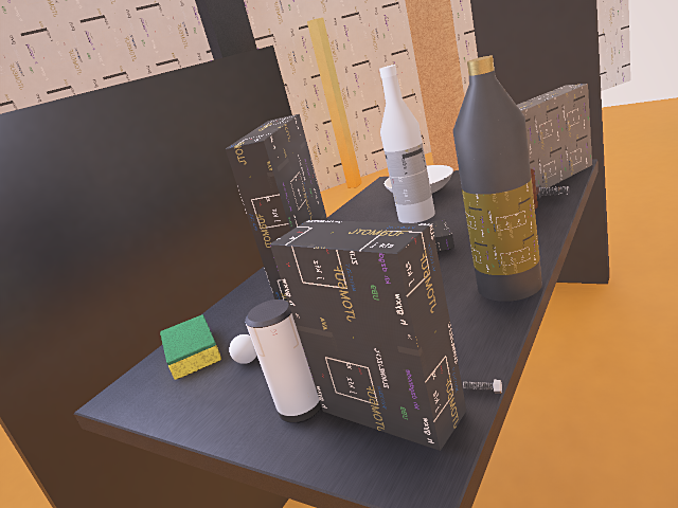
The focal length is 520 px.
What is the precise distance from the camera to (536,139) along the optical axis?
1002 millimetres

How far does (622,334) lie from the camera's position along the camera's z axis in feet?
5.909

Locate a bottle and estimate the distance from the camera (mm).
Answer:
(497,187), 644 mm

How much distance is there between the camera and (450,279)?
80.0 cm

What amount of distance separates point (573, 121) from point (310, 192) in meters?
0.578

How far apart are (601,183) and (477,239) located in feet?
4.911

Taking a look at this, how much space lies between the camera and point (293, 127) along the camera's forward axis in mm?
805

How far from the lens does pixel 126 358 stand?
105.6cm

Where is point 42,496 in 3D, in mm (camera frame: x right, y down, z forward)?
(-997, 819, 1762)

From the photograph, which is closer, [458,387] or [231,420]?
[458,387]

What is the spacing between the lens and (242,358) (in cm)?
70.3

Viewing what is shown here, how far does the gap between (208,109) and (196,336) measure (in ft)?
2.174

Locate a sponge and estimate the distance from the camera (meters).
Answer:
(189, 347), 0.738 meters

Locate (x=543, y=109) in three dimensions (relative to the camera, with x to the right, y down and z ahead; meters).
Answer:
(0.390, -0.275, 0.995)

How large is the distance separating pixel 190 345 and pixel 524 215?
1.601ft

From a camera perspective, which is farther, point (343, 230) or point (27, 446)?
point (27, 446)

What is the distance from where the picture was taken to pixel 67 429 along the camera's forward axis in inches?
37.59

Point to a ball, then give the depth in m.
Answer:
[243, 349], 0.701 m

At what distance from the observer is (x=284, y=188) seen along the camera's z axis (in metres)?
0.726

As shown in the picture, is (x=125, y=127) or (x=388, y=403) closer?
(x=388, y=403)
